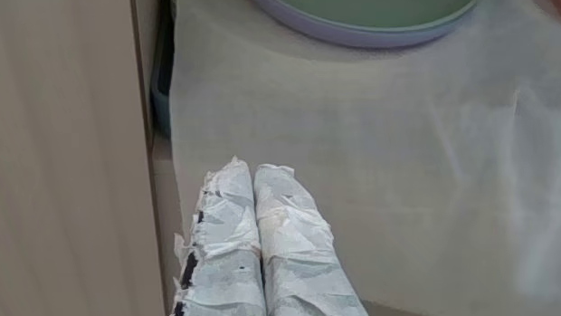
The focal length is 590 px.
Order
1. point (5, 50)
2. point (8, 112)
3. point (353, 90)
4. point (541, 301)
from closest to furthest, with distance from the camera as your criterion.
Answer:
1. point (5, 50)
2. point (8, 112)
3. point (353, 90)
4. point (541, 301)

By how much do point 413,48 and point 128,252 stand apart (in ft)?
0.90

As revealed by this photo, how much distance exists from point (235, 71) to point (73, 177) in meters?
0.14

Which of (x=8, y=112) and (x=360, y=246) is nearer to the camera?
(x=8, y=112)

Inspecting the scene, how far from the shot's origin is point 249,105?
42.4cm

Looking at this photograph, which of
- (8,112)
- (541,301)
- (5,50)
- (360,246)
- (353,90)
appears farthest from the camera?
(541,301)

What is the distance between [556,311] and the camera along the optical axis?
0.55 metres

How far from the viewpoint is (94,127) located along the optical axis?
383 millimetres

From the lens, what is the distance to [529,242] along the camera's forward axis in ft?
1.63

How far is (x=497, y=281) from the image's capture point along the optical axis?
1.725 feet

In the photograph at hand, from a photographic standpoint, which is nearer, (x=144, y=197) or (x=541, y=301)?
(x=144, y=197)

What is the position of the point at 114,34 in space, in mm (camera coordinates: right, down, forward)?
(-95, -70, 334)

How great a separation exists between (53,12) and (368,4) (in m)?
0.25

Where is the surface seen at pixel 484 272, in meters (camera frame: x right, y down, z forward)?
(0.171, 0.098, 0.519)

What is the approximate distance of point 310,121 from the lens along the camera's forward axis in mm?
430

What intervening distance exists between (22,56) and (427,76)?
27.4 cm

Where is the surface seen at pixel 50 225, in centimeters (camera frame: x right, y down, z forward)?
(-18.4, 5.3, 45.2)

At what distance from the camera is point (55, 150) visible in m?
0.40

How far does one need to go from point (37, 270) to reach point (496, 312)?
1.364ft

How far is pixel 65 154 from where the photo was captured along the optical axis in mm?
397

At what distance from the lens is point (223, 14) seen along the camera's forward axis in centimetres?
44.5

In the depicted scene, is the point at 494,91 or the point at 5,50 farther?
the point at 494,91

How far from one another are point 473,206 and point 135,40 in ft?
0.94
